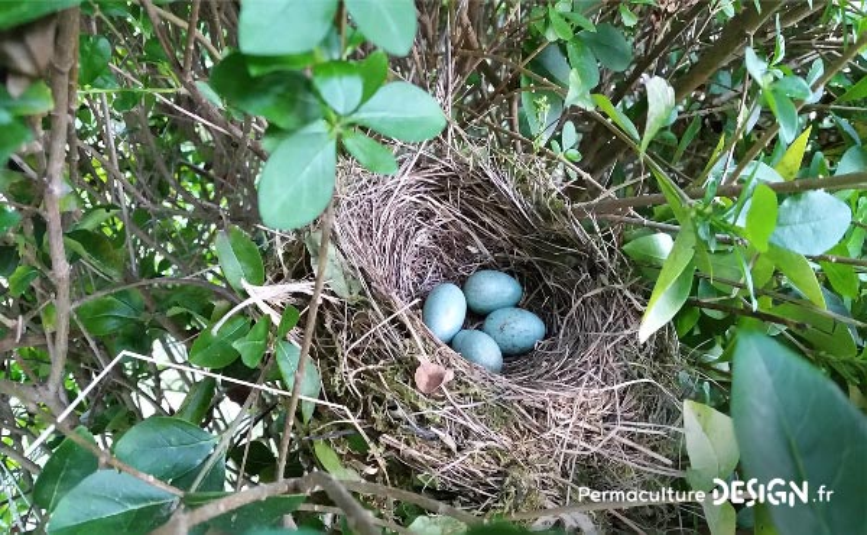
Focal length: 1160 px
closest to lens, the glossy green leaf at pixel (671,285) or the nest made of twigs at pixel (533,392) = glossy green leaf
the spot at (392,373) z distance from camera (centimeters) = 52.4
real distance the spot at (864,203) to the nest made of twigs at pixel (533,392) (centimeters) = 17.4
the spot at (408,357) depth (from camera) (centimeters) = 53.1
the spot at (864,203) depth estimate (centimeters) = 51.2
the spot at (281,265) observed depth (centimeters) = 52.8
